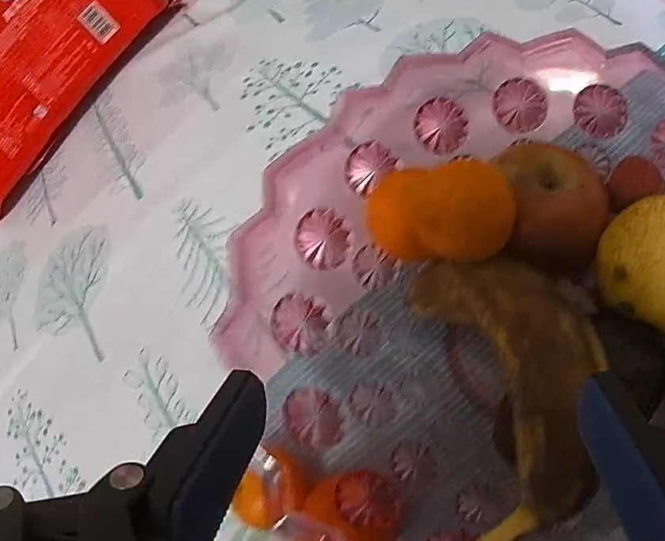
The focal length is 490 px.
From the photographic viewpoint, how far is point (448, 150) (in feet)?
0.806

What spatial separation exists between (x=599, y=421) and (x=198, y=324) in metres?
0.248

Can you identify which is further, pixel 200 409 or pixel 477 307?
pixel 200 409

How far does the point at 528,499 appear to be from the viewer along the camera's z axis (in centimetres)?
14.4

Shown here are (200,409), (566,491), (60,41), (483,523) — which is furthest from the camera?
(60,41)

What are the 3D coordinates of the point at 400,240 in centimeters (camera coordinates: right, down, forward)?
(3.0, -1.3, 21.4)

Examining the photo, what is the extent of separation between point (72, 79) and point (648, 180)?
48.0 centimetres

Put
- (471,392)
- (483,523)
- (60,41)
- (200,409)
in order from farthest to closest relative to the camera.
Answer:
(60,41) → (200,409) → (471,392) → (483,523)

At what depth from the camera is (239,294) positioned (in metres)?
0.214

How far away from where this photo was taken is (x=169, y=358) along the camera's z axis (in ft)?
0.967

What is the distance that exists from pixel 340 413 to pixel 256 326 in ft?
0.172

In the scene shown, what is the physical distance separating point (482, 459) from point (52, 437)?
0.974ft

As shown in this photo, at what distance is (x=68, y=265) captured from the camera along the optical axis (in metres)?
0.362

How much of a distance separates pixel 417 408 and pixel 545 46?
191 millimetres

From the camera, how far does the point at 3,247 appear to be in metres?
0.411

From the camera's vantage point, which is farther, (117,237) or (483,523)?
(117,237)

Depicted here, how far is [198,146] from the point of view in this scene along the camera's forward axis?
360mm

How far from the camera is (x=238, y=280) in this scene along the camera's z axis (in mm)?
216

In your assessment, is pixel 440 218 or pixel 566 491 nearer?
pixel 566 491

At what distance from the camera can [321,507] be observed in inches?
6.88

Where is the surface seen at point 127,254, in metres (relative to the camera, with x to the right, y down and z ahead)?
(-0.153, -0.010, 0.341)

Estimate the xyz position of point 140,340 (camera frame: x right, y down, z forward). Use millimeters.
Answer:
(-129, 47, 308)

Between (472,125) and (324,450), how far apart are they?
0.577 ft
